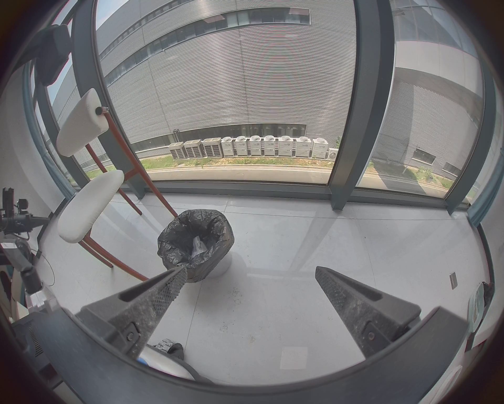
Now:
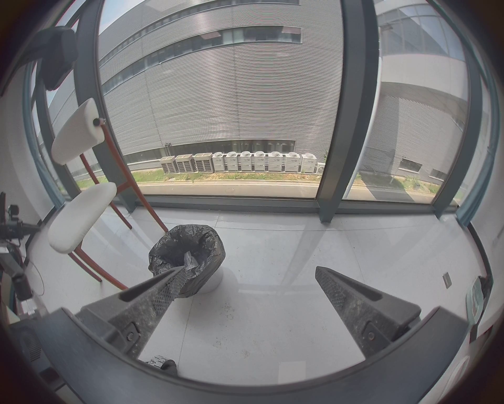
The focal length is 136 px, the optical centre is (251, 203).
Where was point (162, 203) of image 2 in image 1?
[171, 188]
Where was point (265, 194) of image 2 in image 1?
[275, 180]
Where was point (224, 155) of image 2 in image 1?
[233, 139]
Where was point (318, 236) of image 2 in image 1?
[329, 223]
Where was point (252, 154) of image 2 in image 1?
[262, 138]
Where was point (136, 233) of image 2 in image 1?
[146, 219]
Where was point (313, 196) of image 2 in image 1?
[325, 182]
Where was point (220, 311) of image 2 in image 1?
[228, 296]
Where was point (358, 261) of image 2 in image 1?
[367, 251]
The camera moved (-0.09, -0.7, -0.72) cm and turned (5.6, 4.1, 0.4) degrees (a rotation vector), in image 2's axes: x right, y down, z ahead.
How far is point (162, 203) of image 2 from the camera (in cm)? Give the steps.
Same point in image 1: (171, 188)
Lens distortion: too large to triangulate
Depth by eye ≈ 92.6 cm
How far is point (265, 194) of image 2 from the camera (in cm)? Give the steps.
Same point in image 1: (275, 180)
Lens distortion: small
With the camera's turn undone = (275, 180) rotated by (-5.6, -4.1, -0.4) degrees = (265, 194)
Shift in x = 265 − 265 = 0 px, too small to triangulate
Depth by eye ≈ 89.1 cm
